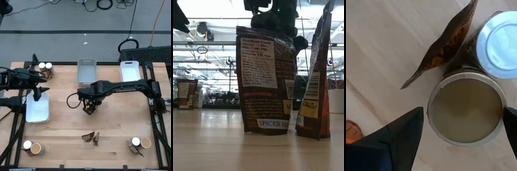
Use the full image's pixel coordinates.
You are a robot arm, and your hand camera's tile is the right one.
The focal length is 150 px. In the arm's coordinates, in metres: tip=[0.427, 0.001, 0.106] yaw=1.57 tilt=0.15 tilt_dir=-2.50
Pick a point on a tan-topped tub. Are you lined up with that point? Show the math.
Tan-topped tub: at (466, 110)
Spot straight below the gripper: (464, 111)
Offset right in the picture ~ 0.002 m
Offset up in the picture ~ 0.000 m
Picture right, in the arm's axes = (cos(yaw), sin(yaw)) = (cos(1.57), sin(1.57)) = (0.001, 1.000)
Picture up, in the arm's axes = (-sin(yaw), cos(yaw)) = (-1.000, 0.001)
Move = offset right * picture right + offset up * picture up = 0.002 * (0.001, 1.000) + 0.000 * (-1.000, 0.001) = (0.000, 0.002) m
New position = tip + move = (0.427, 0.001) + (0.000, 0.002) = (0.427, 0.003) m
Distance to move = sqrt(0.000**2 + 0.002**2) = 0.002 m
Lined up (within 0.02 m)? 0.002 < 0.02, so yes
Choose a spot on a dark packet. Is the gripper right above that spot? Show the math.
Dark packet: at (444, 45)
Spot straight below the gripper: (464, 111)
Offset right in the picture ~ -0.014 m
Offset up in the picture ~ 0.046 m
Picture right, in the arm's axes = (cos(yaw), sin(yaw)) = (cos(1.57), sin(1.57)) = (0.001, 1.000)
Picture up, in the arm's axes = (-sin(yaw), cos(yaw)) = (-1.000, 0.001)
Move = offset right * picture right + offset up * picture up = -0.014 * (0.001, 1.000) + 0.046 * (-1.000, 0.001) = (-0.046, -0.014) m
New position = tip + move = (0.427, 0.001) + (-0.046, -0.014) = (0.381, -0.013) m
Distance to move = sqrt((-0.046)**2 + (-0.014)**2) = 0.048 m
Lined up (within 0.02 m)? 0.048 >= 0.02, so no
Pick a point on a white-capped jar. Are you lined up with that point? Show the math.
White-capped jar: at (510, 43)
Spot straight below the gripper: (464, 111)
Offset right in the picture ~ 0.029 m
Offset up in the picture ~ 0.047 m
Picture right, in the arm's axes = (cos(yaw), sin(yaw)) = (cos(1.57), sin(1.57)) = (0.001, 1.000)
Picture up, in the arm's axes = (-sin(yaw), cos(yaw)) = (-1.000, 0.001)
Move = offset right * picture right + offset up * picture up = 0.029 * (0.001, 1.000) + 0.047 * (-1.000, 0.001) = (-0.047, 0.029) m
New position = tip + move = (0.427, 0.001) + (-0.047, 0.029) = (0.380, 0.030) m
Distance to move = sqrt((-0.047)**2 + 0.029**2) = 0.055 m
Lined up (within 0.02 m)? 0.055 >= 0.02, so no
